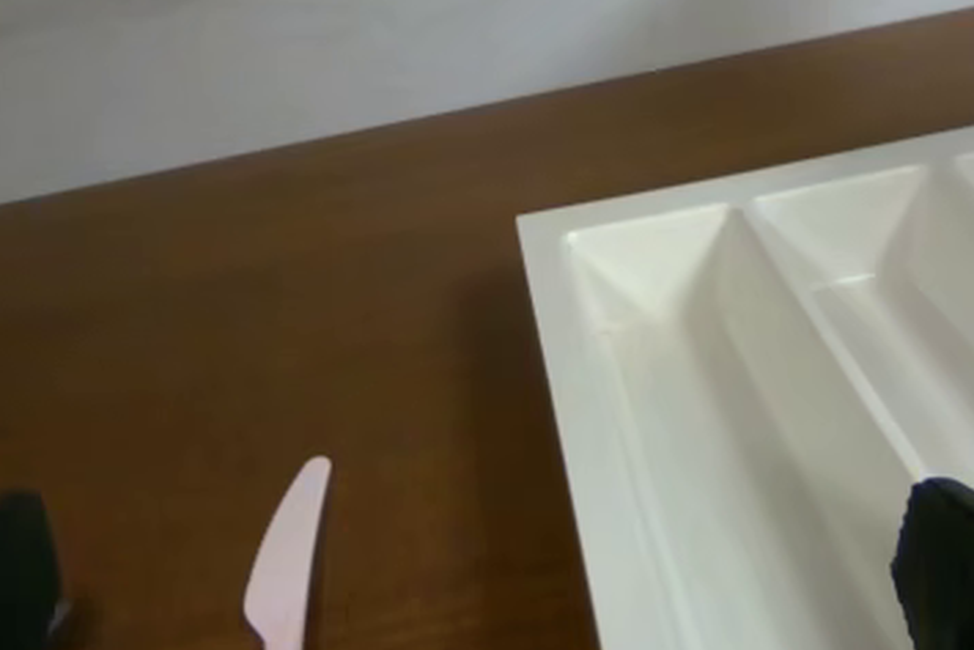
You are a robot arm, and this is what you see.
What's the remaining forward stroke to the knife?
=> Around 140 millimetres forward.
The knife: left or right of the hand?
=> The answer is left.
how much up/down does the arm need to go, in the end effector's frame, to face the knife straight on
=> 176 millimetres down relative to the gripper axis.
